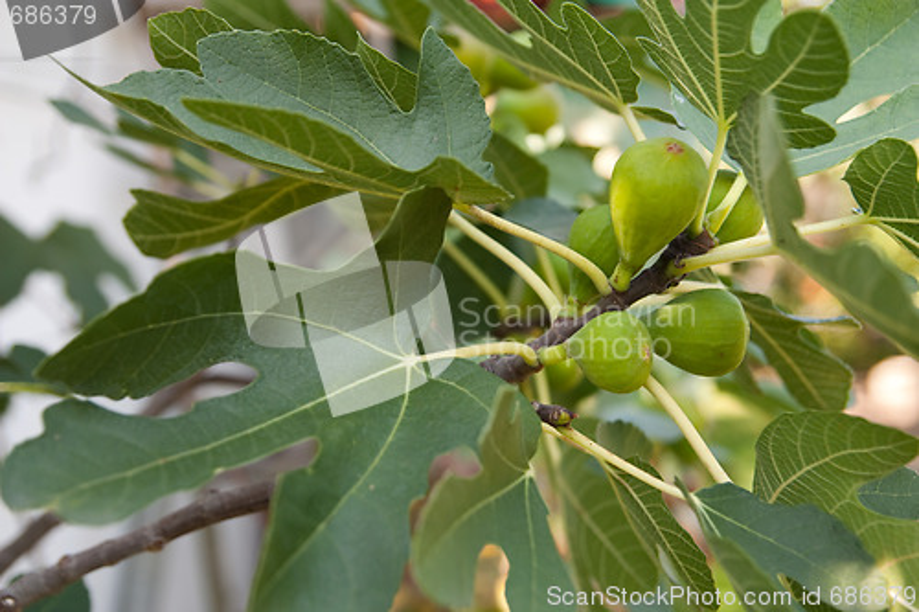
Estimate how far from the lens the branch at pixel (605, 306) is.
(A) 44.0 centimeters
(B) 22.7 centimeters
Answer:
(A) 44.0 centimeters
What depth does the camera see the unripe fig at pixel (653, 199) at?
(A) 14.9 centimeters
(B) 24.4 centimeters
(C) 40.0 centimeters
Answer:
(C) 40.0 centimeters
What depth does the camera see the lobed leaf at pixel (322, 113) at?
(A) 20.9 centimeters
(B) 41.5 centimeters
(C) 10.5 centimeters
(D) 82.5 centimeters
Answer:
(B) 41.5 centimeters
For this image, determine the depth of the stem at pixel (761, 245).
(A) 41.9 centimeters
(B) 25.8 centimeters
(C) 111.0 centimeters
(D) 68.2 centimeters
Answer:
(A) 41.9 centimeters
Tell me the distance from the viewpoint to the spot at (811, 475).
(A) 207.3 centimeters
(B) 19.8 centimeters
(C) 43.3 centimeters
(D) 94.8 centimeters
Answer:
(C) 43.3 centimeters
